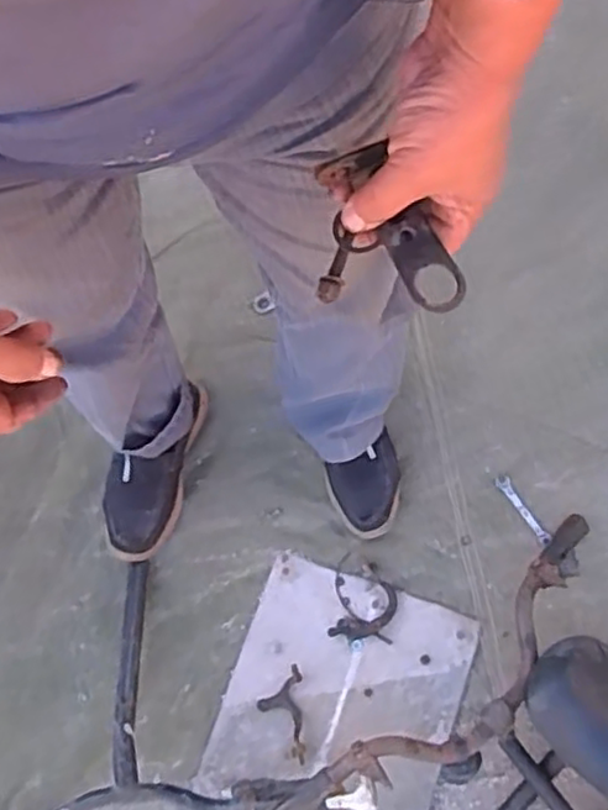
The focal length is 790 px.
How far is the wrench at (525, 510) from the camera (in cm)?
112.1
